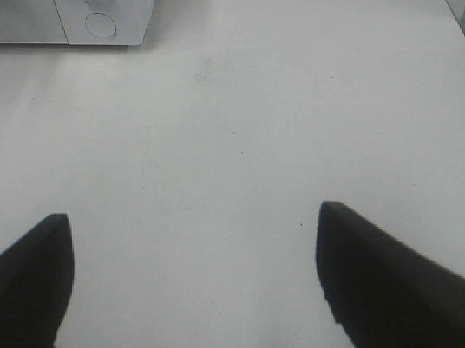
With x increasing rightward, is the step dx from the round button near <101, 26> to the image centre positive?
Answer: yes
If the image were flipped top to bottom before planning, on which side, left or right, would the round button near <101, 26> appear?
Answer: left
